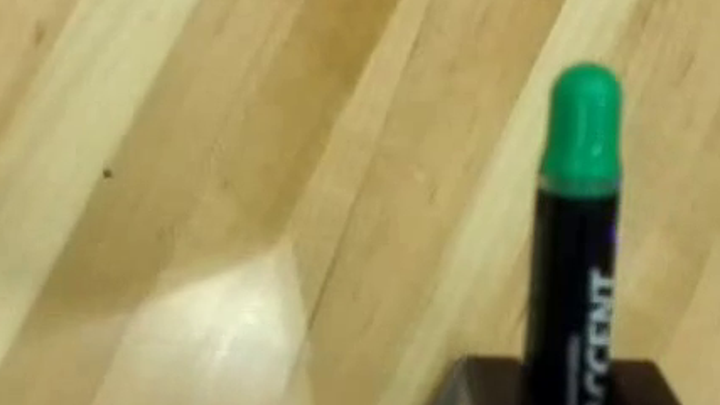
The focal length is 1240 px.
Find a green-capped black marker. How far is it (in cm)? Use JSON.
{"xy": [579, 269], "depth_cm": 14.9}
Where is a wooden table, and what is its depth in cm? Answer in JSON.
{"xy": [26, 127], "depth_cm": 29.5}
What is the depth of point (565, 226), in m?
0.15
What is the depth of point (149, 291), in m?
0.32
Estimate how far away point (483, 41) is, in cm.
36.9
